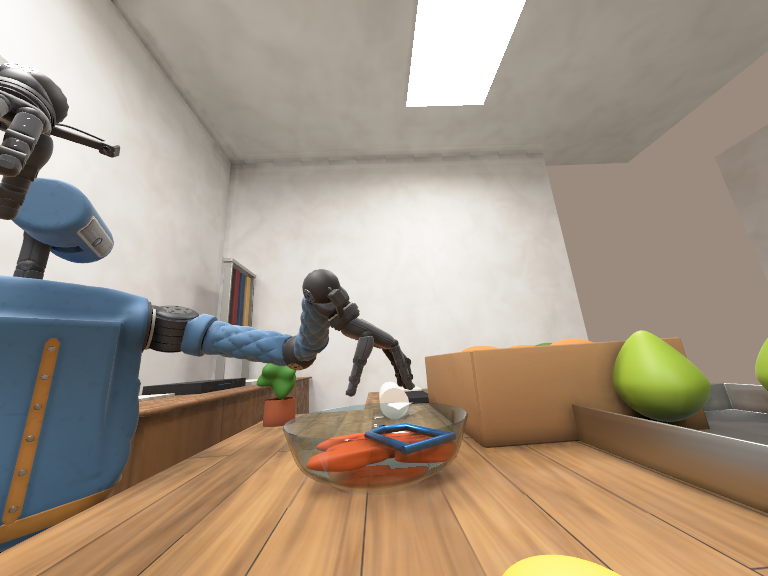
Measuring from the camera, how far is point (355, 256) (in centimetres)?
373.4

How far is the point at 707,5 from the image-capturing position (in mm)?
2513

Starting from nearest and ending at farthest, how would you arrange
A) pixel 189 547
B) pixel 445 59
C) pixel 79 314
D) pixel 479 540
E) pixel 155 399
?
pixel 479 540
pixel 189 547
pixel 79 314
pixel 155 399
pixel 445 59

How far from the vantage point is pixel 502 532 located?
335 mm

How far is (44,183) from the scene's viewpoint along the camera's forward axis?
54.2 cm

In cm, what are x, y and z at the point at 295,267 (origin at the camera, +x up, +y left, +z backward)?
(26.8, 115.5, -367.4)

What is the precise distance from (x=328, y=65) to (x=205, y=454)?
337.0 cm

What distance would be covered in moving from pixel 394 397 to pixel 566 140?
4.653 metres

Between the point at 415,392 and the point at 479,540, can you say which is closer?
the point at 479,540

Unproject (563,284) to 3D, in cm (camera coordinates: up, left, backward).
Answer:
(4.6, -236.2, -370.5)

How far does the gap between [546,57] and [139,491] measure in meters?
4.170

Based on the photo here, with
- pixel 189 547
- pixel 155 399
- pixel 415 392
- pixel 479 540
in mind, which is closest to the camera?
pixel 479 540

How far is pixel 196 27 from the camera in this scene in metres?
2.434

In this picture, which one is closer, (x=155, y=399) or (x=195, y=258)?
(x=155, y=399)

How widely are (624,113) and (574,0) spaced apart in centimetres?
190.0

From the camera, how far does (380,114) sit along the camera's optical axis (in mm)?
3403

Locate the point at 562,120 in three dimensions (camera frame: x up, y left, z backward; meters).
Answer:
(2.180, -2.323, -3.664)

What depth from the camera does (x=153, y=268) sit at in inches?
98.90

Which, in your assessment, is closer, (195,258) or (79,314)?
(79,314)

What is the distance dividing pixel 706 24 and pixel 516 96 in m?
1.649

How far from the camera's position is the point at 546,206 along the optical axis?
4001 mm

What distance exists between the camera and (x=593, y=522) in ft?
1.126

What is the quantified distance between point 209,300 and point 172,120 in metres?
1.916
